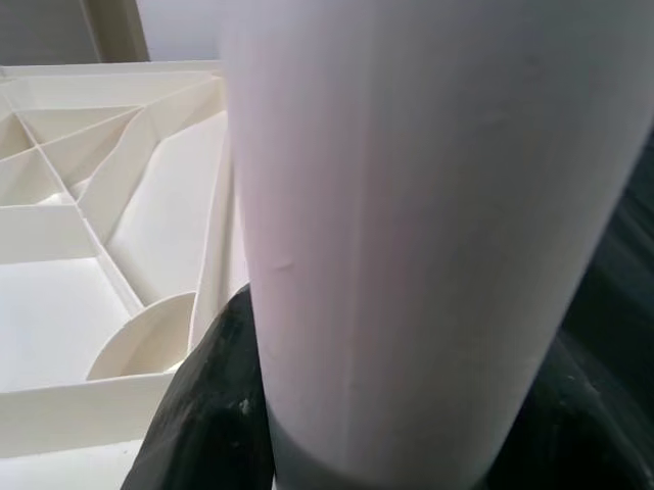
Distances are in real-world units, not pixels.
- Measure how far the spot at <304, 469> and the spot at <376, 142> are from each other.
- 4.8 cm.
- I need to know which of the spot at <266, 427> and the spot at <140, 207> is farther from the camera.
- The spot at <140, 207>.
- Pick the farther one: the spot at <304, 469> or the spot at <74, 169>.
- The spot at <74, 169>.
- Estimate how far from the lens the spot at <376, 142> is.
- 4.4 cm.
